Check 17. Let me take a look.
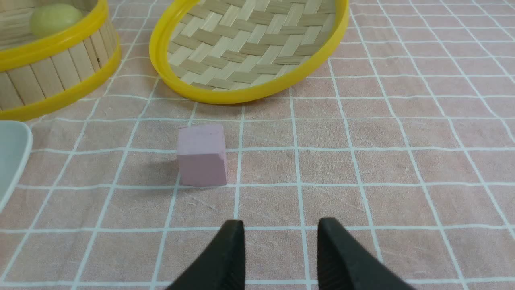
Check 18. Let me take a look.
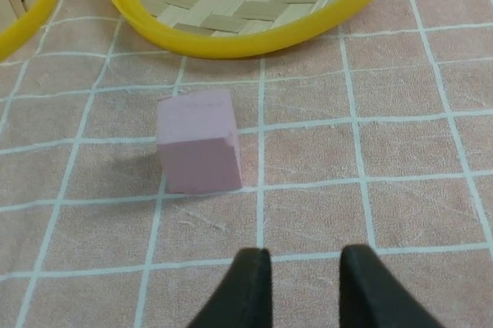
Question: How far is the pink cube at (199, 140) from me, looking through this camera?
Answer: 26.5 centimetres

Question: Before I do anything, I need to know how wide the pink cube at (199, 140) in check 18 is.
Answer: 3.5 centimetres

